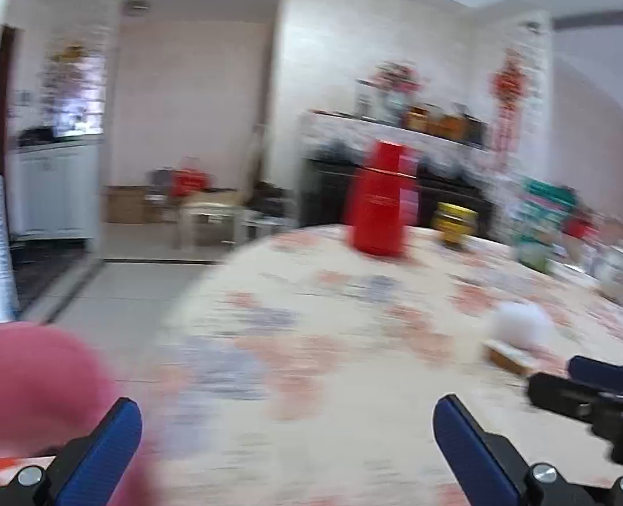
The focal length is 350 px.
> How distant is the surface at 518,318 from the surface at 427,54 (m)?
3.02 m.
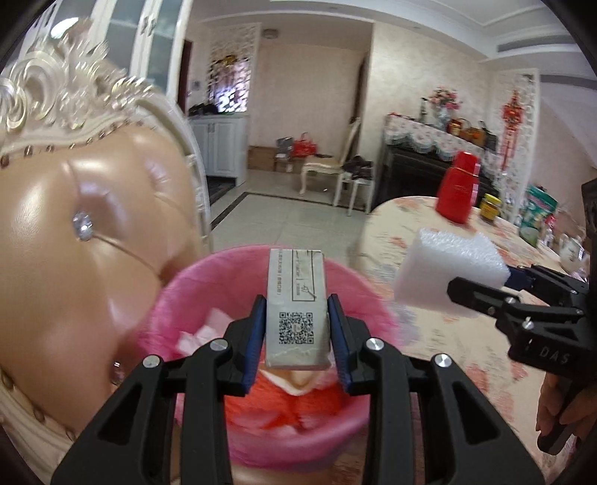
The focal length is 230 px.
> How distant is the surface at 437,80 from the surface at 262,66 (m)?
2.89 m.
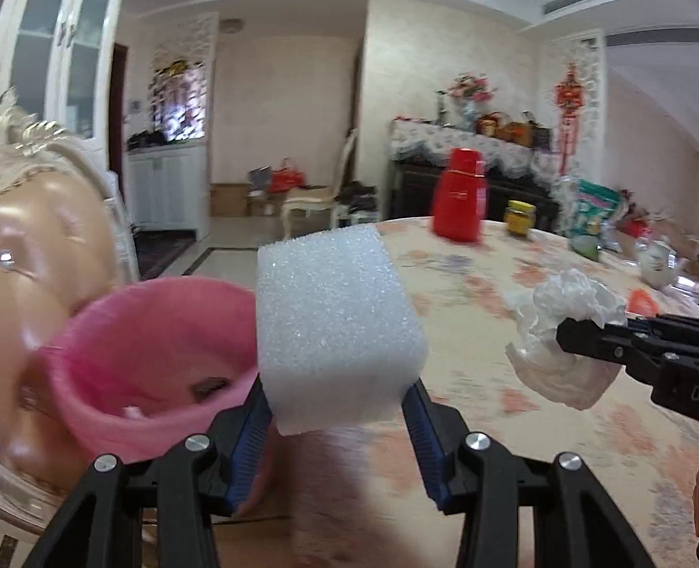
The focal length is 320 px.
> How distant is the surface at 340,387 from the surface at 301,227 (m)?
3.32 m.
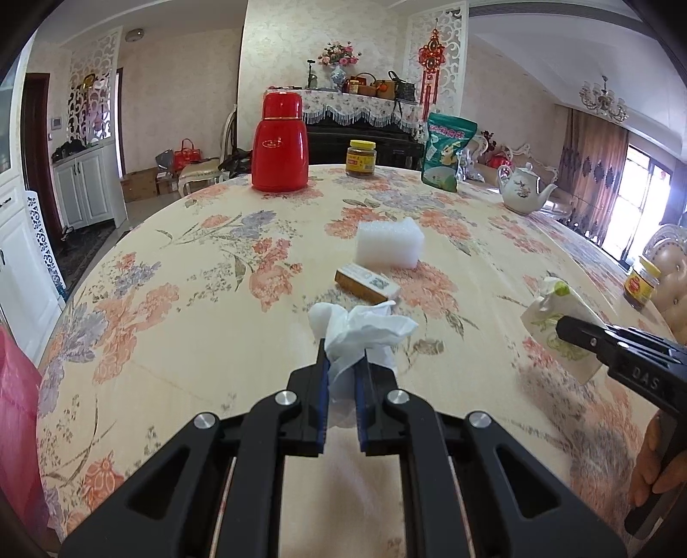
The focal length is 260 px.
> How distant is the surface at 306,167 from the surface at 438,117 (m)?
0.47 m.
